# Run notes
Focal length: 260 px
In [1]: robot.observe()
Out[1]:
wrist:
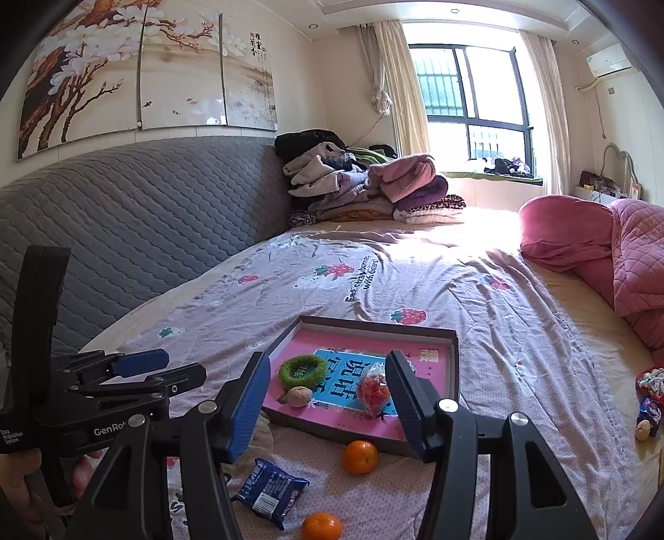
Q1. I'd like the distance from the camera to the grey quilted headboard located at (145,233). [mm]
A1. 684

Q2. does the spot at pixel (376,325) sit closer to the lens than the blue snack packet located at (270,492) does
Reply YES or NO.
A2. NO

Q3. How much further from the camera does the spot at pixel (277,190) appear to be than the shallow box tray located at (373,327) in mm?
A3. 900

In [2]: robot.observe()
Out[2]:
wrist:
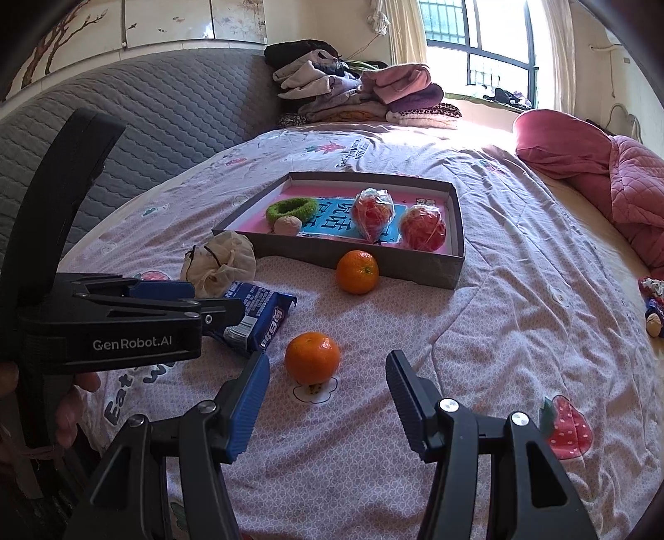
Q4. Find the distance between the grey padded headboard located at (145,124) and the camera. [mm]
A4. 553

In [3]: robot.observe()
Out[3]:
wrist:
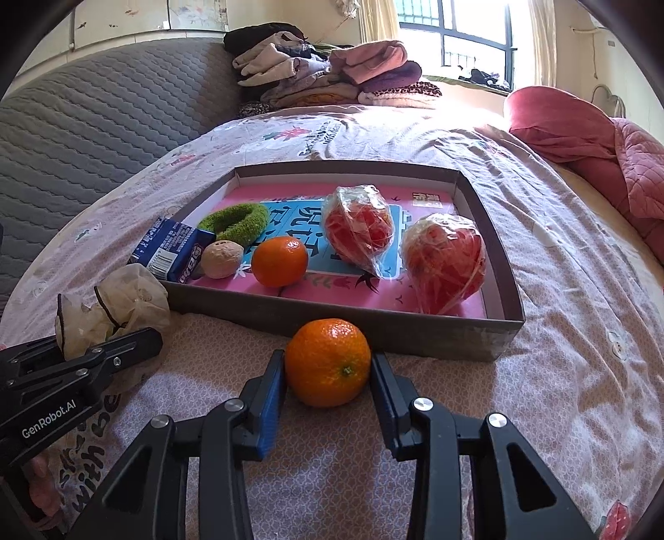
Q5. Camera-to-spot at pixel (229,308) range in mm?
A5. 146

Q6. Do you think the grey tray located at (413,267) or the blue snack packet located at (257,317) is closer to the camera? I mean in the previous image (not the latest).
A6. blue snack packet

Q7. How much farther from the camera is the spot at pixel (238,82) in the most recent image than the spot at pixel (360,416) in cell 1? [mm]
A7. 578

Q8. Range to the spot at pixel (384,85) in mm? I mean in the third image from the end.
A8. 2013

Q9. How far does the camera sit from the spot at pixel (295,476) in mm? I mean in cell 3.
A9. 91

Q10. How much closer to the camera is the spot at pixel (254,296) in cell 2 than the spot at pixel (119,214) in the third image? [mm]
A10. 128

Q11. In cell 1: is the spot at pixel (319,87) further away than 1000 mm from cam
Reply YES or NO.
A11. YES

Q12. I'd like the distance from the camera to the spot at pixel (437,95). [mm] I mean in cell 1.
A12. 2385

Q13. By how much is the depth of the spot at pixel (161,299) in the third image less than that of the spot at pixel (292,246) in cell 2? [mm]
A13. 134

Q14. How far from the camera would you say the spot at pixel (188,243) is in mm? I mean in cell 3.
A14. 178

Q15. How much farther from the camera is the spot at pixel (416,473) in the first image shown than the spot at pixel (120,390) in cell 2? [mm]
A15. 46

